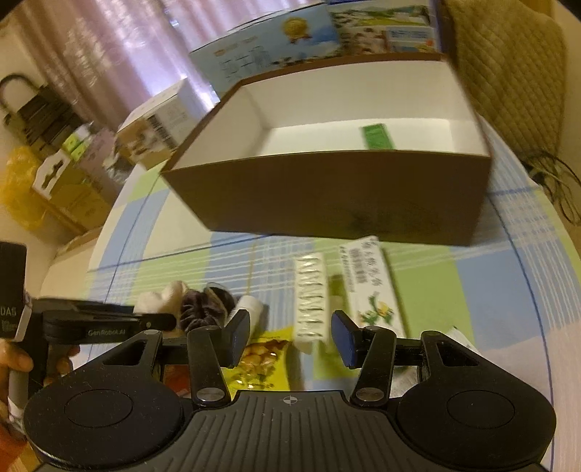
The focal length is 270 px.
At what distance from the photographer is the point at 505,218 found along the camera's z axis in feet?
0.771

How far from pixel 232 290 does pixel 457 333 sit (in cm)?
24.6

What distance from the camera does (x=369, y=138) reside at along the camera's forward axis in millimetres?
290

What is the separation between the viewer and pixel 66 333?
0.482 feet

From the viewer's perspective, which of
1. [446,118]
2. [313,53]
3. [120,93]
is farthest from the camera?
[120,93]

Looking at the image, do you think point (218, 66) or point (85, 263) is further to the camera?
point (85, 263)

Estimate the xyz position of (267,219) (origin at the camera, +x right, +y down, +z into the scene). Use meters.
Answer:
(-0.026, -0.037, 0.312)

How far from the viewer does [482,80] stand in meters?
0.426

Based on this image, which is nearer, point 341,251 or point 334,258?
point 341,251

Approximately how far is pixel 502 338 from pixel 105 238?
689 mm

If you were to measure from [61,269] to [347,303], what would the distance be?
1.638 metres

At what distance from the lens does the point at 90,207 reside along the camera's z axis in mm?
1047

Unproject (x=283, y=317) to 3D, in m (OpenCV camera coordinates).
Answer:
(-0.008, 0.067, 0.273)

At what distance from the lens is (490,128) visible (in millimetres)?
310

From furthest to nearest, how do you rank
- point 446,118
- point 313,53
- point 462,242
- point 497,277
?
point 313,53, point 446,118, point 462,242, point 497,277

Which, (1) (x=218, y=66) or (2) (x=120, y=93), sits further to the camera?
(2) (x=120, y=93)

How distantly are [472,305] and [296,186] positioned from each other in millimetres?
200

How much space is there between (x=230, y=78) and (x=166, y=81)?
119.2 centimetres

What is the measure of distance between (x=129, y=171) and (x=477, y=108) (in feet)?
4.429

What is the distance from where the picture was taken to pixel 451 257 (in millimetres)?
240

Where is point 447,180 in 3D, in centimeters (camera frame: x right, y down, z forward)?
(12.2, -5.5, 18.0)

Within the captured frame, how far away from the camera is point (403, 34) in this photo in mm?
358

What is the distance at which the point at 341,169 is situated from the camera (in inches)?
8.28
